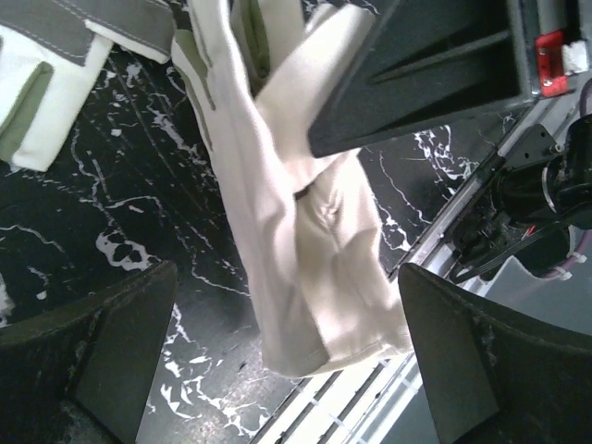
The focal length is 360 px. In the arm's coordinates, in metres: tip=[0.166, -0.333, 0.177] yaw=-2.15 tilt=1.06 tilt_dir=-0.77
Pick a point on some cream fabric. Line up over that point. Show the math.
Cream fabric: pixel (327, 305)
Spot straight below the gripper: (280, 271)
Offset right in the image ≈ 0.028 m
Offset up in the image ≈ -0.016 m
Image right, in the arm's axes = (cos(yaw), sin(yaw)) = (cos(-2.15), sin(-2.15)) = (-0.547, -0.837)
Image up, in the arm's axes = (-sin(yaw), cos(yaw)) = (0.837, -0.547)
Move = offset right × image right + offset up × image up = 0.028 × (-0.547, -0.837) + (-0.016) × (0.837, -0.547) = (-0.029, -0.015) m
Target = tip + move = (0.166, -0.333) + (-0.029, -0.015) = (0.137, -0.348) m
Length of the move = √((-0.029)² + (-0.015)²) = 0.033 m
Lined up before moving (within 0.02 m)? 0.033 ≥ 0.02, so no
